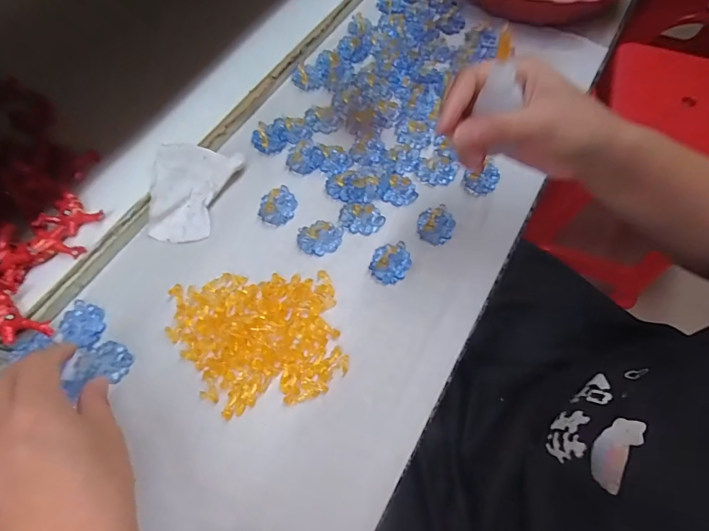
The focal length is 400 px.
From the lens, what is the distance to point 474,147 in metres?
0.254

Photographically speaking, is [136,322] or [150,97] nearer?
[136,322]

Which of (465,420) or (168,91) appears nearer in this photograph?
(465,420)

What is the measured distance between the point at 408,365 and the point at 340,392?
0.175ft

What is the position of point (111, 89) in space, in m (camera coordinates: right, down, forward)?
(-0.561, -0.405, 0.926)

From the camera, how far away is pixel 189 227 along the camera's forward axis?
340 millimetres

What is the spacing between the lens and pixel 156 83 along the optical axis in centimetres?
91.2

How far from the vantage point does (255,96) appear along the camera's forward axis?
0.388 m

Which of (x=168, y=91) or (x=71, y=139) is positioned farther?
(x=168, y=91)

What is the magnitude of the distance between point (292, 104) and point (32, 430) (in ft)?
1.071

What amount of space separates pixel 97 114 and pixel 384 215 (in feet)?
3.119

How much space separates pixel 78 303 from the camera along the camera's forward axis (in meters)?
0.309

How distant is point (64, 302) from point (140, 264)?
0.059 meters

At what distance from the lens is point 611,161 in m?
0.258

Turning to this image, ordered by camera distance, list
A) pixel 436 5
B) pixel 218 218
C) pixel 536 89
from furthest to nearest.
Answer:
1. pixel 436 5
2. pixel 218 218
3. pixel 536 89

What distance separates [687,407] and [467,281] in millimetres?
154

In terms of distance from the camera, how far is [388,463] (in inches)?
10.67

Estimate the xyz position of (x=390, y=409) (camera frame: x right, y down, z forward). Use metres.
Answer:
(0.025, 0.102, 0.285)

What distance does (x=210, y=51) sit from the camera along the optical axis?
32.29 inches

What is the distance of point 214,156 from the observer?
355 millimetres

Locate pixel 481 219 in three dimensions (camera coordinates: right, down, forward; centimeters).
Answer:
(11.0, -4.0, 35.4)

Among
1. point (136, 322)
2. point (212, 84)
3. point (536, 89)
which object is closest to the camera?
point (536, 89)

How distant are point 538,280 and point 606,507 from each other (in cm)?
26.0
